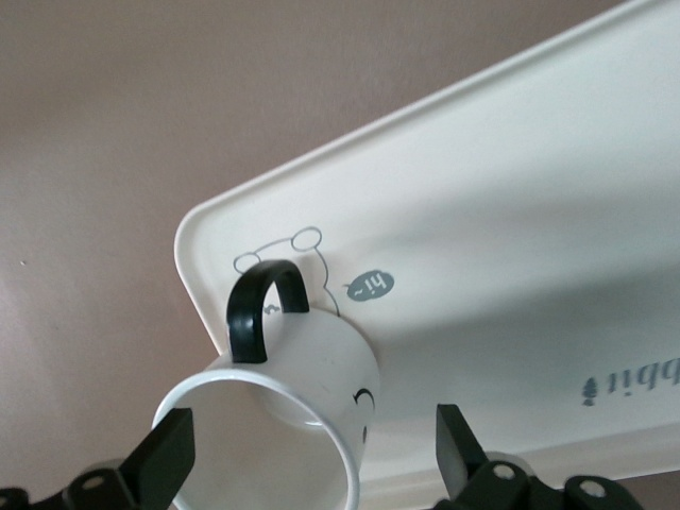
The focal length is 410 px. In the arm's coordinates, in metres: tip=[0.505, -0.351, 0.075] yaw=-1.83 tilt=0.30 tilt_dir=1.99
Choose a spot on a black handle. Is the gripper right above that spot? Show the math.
Black handle: pixel (256, 308)
Spot straight below the gripper: (330, 387)
Offset right in the image ~ -0.030 m
Offset up in the image ~ 0.039 m
Image right, in the arm's axes = (cos(yaw), sin(yaw)) = (cos(-1.83), sin(-1.83)) = (-0.256, -0.967)
Image up, in the arm's axes = (-sin(yaw), cos(yaw)) = (0.967, -0.256)
Move = offset right * image right + offset up * image up = -0.030 * (-0.256, -0.967) + 0.039 * (0.967, -0.256) = (0.045, 0.019) m
Target = tip + move = (0.505, -0.351) + (0.045, 0.019) = (0.550, -0.332) m
Length of the move = sqrt(0.045**2 + 0.019**2) = 0.049 m
Lined up (within 0.02 m)? 0.049 >= 0.02, so no
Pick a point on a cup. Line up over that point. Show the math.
Cup: pixel (318, 357)
Spot straight below the gripper: (330, 387)
Offset right in the image ~ -0.008 m
Offset up in the image ~ 0.010 m
Image right, in the arm's axes = (cos(yaw), sin(yaw)) = (cos(-1.83), sin(-1.83)) = (-0.256, -0.967)
Image up, in the arm's axes = (-sin(yaw), cos(yaw)) = (0.967, -0.256)
Move = offset right * image right + offset up * image up = -0.008 * (-0.256, -0.967) + 0.010 * (0.967, -0.256) = (0.012, 0.005) m
Target = tip + move = (0.505, -0.351) + (0.012, 0.005) = (0.517, -0.346) m
Length of the move = sqrt(0.012**2 + 0.005**2) = 0.013 m
Lined up already (within 0.02 m)? 0.013 < 0.02, so yes
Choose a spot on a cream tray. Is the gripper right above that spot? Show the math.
Cream tray: pixel (510, 201)
Spot straight below the gripper: (330, 387)
Offset right in the image ~ 0.077 m
Offset up in the image ~ 0.075 m
Image right, in the arm's axes = (cos(yaw), sin(yaw)) = (cos(-1.83), sin(-1.83)) = (-0.256, -0.967)
Image up, in the arm's axes = (-sin(yaw), cos(yaw)) = (0.967, -0.256)
Move = offset right * image right + offset up * image up = 0.077 * (-0.256, -0.967) + 0.075 * (0.967, -0.256) = (0.053, -0.094) m
Target = tip + move = (0.505, -0.351) + (0.053, -0.094) = (0.558, -0.445) m
Length of the move = sqrt(0.053**2 + (-0.094)**2) = 0.108 m
Lined up (within 0.02 m)? 0.108 >= 0.02, so no
